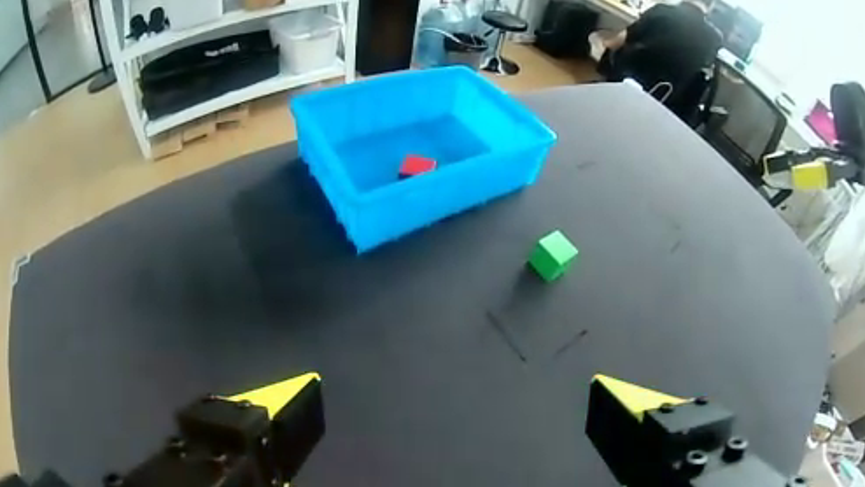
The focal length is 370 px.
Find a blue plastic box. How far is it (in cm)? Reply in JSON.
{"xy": [447, 116], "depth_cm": 46.3}
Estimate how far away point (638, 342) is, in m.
0.305
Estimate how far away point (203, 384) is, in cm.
21.5
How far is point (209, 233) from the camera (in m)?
0.295
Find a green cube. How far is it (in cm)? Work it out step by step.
Location: (552, 254)
Endpoints: (537, 271), (568, 240)
Span in pixels = √((568 - 537)² + (271 - 240)²) = 44 px
Physical span ≈ 4.0 cm
Depth = focal length × physical span / span in pixels = 370 × 4.0 / 44 = 33.6 cm
